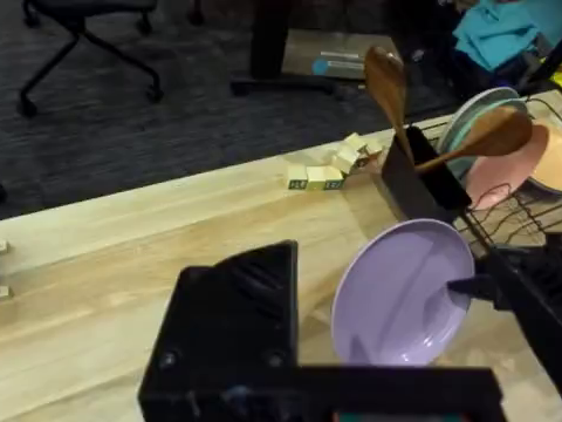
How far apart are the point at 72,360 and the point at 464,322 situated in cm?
55.0

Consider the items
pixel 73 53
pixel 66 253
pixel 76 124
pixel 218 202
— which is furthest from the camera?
pixel 73 53

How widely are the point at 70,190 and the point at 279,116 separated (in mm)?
949

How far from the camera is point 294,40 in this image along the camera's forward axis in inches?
83.64

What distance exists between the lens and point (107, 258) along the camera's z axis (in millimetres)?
620

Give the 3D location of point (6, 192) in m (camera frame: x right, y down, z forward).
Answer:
(-1.017, -0.067, 1.626)

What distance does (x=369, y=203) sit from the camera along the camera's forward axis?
0.734 meters

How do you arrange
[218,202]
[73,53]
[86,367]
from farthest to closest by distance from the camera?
[73,53] → [218,202] → [86,367]

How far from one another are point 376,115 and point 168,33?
1.141m

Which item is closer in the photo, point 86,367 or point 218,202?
point 86,367

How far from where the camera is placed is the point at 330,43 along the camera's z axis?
215.5 cm

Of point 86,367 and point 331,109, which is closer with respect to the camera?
point 86,367

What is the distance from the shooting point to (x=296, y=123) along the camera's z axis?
202.2cm

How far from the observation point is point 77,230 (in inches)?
25.03

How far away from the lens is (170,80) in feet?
6.695

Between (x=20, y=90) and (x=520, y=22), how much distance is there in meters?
2.231

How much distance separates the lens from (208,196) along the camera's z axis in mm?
698

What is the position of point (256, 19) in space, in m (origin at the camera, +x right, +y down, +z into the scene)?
(-0.097, -0.784, 1.761)

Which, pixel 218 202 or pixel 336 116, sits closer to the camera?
pixel 218 202

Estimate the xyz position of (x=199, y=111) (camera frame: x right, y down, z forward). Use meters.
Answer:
(-0.369, -0.451, 1.967)

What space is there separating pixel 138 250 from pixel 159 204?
0.083 m

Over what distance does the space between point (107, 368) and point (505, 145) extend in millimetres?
587

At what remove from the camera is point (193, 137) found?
74.33 inches
